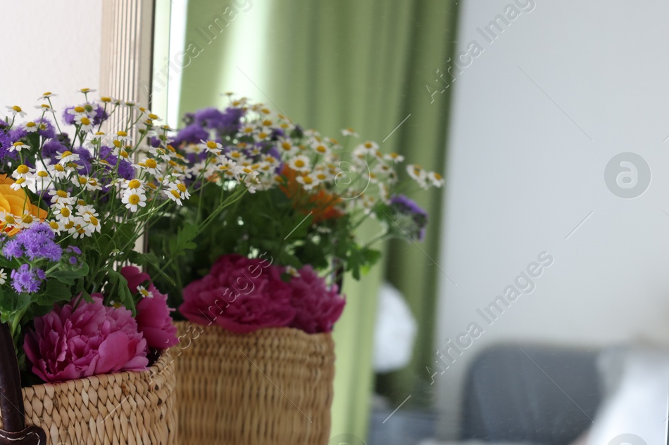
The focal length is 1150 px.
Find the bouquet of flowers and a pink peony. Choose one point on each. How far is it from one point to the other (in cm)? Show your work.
Bouquet of flowers: pixel (12, 228), depth ≈ 82.1 cm
Pink peony: pixel (85, 341), depth ≈ 87.5 cm
Offset across the image ≈ 9.4 cm
Depth offset = 87.5 - 82.1 = 5.4 cm
Total distance = √(offset across the image² + depth offset²) = √(9.4² + 5.4²) = 10.8 cm
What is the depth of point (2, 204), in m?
0.847
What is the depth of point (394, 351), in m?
0.992
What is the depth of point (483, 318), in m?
0.964
